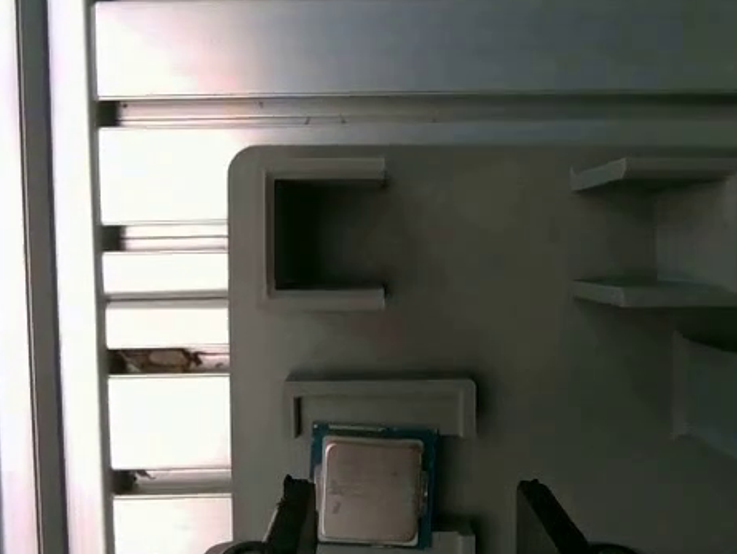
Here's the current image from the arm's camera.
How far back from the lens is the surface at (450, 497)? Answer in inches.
The camera is 8.0 in from the surface at (450, 497).
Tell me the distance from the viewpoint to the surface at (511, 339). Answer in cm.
I'd estimate 20.0 cm.
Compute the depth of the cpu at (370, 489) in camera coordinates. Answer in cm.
Its depth is about 18.8 cm.
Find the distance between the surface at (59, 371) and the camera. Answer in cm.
That's 20.6 cm.
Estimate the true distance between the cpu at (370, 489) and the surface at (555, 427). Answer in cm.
Somewhere around 6.3 cm.
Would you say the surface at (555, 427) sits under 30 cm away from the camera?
Yes
